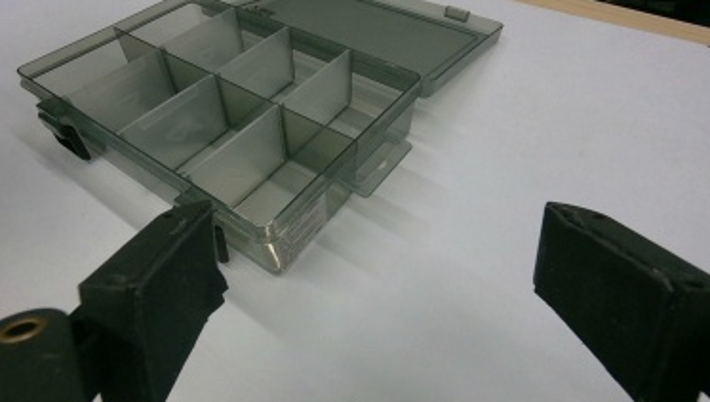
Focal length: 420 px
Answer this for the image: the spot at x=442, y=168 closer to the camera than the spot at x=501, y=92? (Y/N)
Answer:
Y.
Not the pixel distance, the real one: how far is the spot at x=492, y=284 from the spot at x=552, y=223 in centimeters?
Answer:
11.1 cm.
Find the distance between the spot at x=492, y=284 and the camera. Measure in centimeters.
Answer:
19.4 cm.
